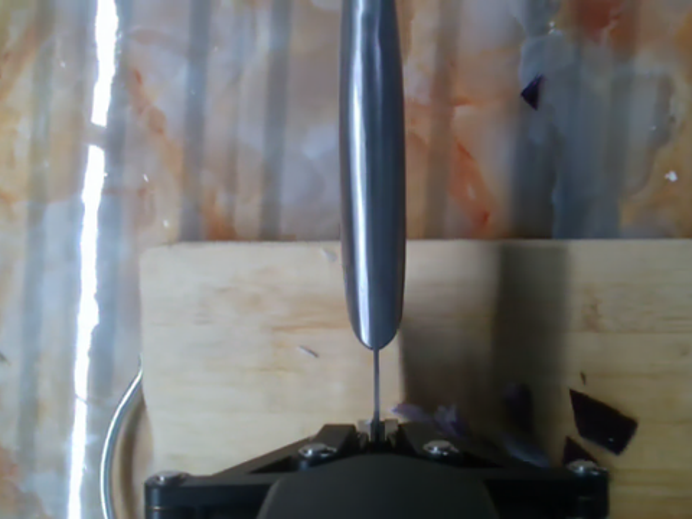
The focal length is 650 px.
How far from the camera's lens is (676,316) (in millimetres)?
268

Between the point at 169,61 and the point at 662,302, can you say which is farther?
the point at 169,61

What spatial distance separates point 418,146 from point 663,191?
11.2 cm

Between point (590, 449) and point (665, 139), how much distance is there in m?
0.141

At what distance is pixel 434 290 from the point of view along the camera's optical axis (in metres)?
0.286

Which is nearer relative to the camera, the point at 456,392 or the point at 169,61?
the point at 456,392

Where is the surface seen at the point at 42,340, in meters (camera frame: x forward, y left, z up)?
(0.342, 0.153, -0.041)

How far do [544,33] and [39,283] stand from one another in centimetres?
27.4

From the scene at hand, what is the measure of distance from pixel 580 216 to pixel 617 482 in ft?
0.384

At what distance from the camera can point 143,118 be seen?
32.8 cm

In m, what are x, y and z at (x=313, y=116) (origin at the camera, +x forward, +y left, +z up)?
(0.312, 0.015, 0.069)

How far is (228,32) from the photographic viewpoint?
318 millimetres

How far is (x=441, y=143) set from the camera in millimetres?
302

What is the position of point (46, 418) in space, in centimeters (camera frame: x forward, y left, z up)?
(34.3, 15.1, -8.1)

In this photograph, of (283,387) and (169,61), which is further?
(169,61)

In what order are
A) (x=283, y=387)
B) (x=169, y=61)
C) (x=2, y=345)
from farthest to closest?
1. (x=2, y=345)
2. (x=169, y=61)
3. (x=283, y=387)

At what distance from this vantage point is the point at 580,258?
27.5cm

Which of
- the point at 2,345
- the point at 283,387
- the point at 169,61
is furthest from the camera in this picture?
the point at 2,345

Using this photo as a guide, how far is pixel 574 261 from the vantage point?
27.5cm

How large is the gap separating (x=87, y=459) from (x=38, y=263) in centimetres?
10.2

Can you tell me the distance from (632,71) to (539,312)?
116mm

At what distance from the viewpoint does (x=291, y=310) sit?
298 millimetres

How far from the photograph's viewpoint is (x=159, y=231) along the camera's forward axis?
329 mm
